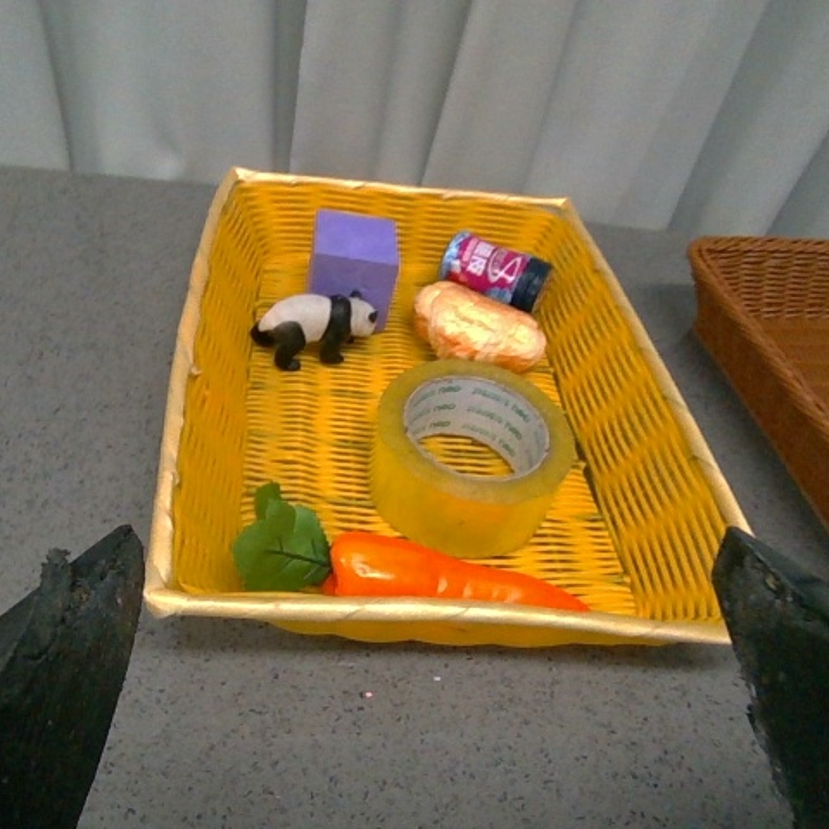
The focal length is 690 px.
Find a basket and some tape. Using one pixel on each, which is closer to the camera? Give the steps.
Basket: at (645, 508), depth ≈ 40.0 cm
Tape: at (460, 513), depth ≈ 35.5 cm
Depths: 35.5 < 40.0
Closer: tape
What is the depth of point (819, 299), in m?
0.616
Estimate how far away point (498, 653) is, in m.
0.353
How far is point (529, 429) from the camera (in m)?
0.408
